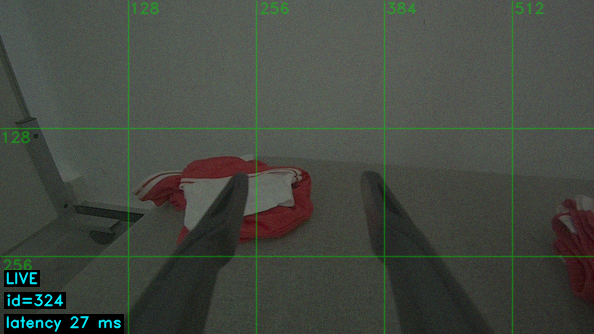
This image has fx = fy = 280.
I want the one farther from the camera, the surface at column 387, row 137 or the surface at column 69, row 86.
surface at column 69, row 86
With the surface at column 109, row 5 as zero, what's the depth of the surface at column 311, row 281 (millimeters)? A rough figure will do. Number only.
-396
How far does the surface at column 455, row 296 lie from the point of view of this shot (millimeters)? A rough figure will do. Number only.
61
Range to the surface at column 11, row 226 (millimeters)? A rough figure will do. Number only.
701
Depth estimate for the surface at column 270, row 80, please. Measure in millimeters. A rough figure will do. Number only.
639
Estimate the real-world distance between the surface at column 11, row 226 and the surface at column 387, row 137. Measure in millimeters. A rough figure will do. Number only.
994
